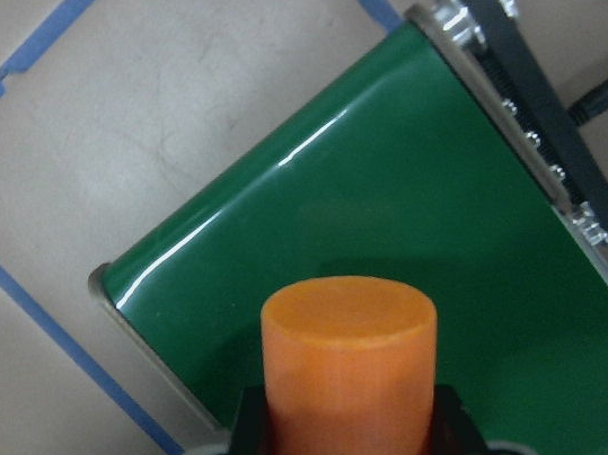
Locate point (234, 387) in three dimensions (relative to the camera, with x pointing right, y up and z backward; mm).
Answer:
(-27, -62, -203)

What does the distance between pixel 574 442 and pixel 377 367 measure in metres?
0.122

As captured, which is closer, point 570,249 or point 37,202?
point 570,249

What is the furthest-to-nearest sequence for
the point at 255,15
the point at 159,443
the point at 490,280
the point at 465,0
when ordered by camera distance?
the point at 159,443
the point at 255,15
the point at 490,280
the point at 465,0

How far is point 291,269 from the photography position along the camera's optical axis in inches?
7.49

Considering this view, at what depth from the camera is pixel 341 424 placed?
13.0cm

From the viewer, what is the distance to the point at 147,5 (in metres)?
0.240

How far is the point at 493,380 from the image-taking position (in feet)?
0.640

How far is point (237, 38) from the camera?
24.0 cm

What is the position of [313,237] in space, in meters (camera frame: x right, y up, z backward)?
(0.003, -0.003, -0.187)

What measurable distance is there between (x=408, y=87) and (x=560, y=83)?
102mm

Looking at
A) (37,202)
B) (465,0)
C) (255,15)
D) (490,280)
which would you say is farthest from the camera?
(37,202)

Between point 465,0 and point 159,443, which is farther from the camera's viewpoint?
point 159,443

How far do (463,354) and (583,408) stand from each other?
0.165ft

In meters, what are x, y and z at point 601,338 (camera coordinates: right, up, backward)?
(0.107, -0.040, -0.187)

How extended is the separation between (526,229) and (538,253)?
0.010 metres

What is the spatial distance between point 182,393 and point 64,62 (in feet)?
0.542

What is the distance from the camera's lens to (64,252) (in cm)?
27.5

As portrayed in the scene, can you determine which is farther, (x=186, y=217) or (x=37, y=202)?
(x=37, y=202)

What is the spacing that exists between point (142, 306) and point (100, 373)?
0.390 feet

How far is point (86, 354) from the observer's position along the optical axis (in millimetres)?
289

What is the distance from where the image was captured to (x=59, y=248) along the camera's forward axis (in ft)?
0.902

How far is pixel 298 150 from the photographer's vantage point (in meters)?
0.180
